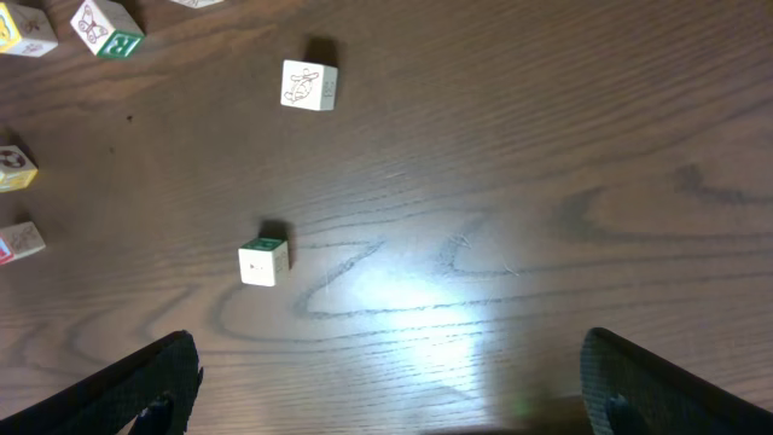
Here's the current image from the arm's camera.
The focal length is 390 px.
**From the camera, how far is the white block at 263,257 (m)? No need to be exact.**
Its depth is about 0.31 m.

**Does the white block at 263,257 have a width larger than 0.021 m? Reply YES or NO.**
YES

